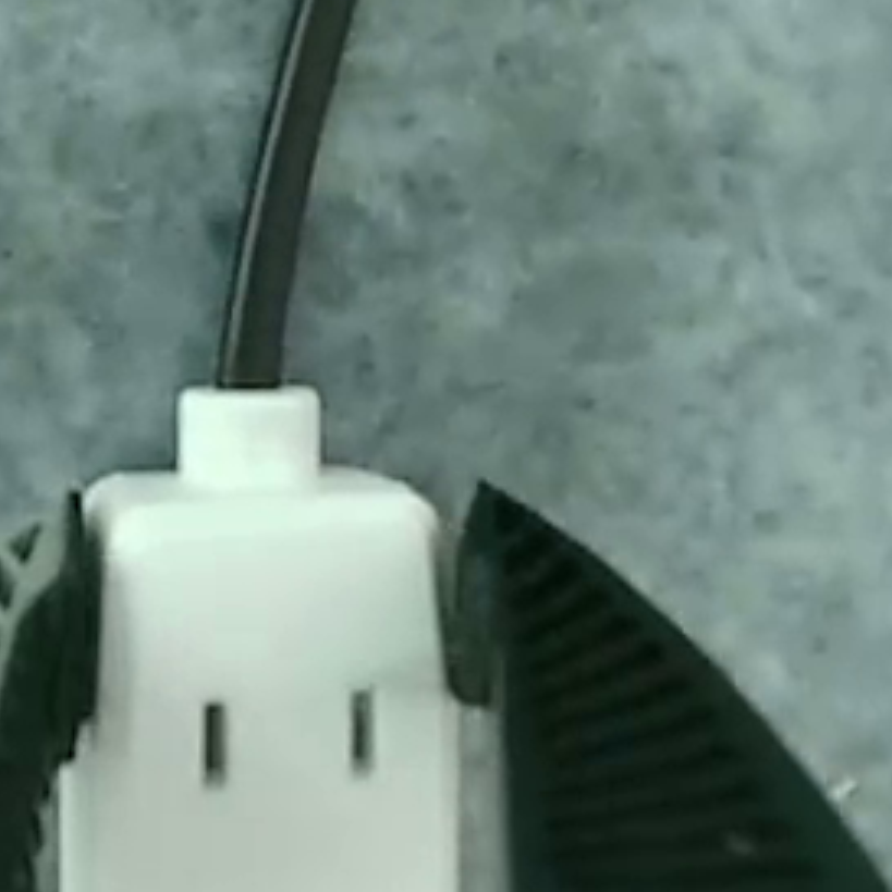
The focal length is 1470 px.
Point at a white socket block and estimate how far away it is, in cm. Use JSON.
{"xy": [256, 798], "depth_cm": 11.3}
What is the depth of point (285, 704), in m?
0.114
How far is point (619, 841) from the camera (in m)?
0.084
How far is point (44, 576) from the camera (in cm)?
10.8
